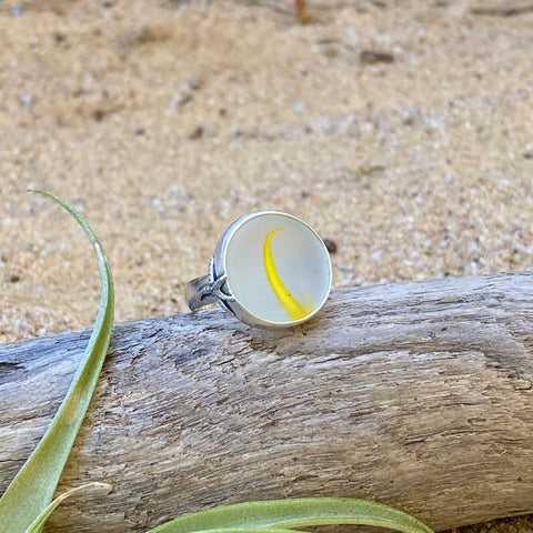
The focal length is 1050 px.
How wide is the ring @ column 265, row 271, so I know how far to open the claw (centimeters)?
1.9 cm
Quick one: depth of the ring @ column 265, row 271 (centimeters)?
17.3 cm
